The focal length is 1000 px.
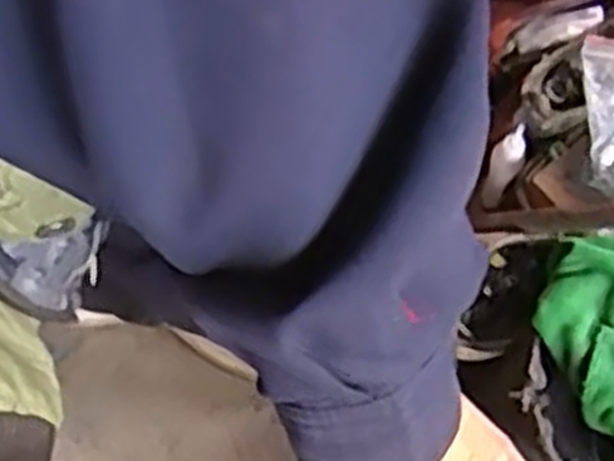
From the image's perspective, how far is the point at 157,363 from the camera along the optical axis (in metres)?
0.675

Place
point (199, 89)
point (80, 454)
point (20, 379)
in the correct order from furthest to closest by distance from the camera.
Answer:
point (80, 454)
point (20, 379)
point (199, 89)

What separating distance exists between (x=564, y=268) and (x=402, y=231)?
1.028ft

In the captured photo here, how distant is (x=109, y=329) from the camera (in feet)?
2.238

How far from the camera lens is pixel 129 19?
27.7 cm

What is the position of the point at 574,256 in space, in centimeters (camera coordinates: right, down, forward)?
(16.3, 1.6, 60.0)

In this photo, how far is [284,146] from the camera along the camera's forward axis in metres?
0.314

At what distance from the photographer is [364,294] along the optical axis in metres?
0.326

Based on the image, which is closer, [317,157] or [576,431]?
[317,157]

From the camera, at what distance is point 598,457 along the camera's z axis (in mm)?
588

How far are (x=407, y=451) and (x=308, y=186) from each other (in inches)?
5.30

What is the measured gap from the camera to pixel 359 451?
1.309ft

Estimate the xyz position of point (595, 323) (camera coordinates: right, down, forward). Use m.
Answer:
(0.172, 0.055, 0.585)

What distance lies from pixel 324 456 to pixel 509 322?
0.847ft

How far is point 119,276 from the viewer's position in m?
0.572

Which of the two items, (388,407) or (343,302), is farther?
(388,407)

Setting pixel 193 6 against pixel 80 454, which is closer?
pixel 193 6

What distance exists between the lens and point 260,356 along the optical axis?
35.8 cm

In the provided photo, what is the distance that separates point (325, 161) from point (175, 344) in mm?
384

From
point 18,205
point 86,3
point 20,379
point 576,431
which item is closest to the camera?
point 86,3

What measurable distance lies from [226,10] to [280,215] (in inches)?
2.99

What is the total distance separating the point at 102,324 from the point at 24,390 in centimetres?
23.4

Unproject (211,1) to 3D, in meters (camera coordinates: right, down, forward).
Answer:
(-0.026, -0.063, 0.280)
